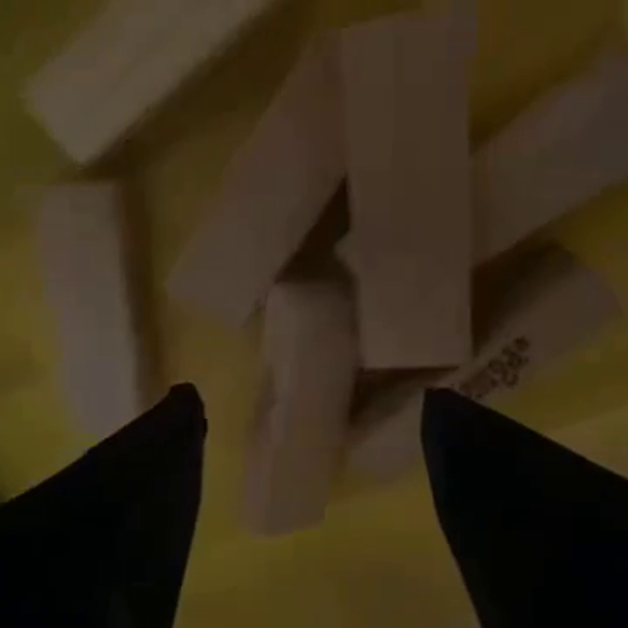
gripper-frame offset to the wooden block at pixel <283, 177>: left by 0.7 cm, up by 4.1 cm, forward by 4.2 cm
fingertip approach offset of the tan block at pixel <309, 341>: 3.6 cm
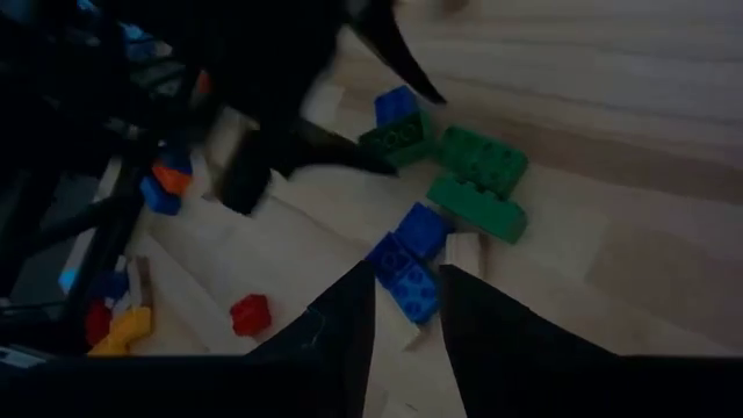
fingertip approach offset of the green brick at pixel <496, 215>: 13.1 cm
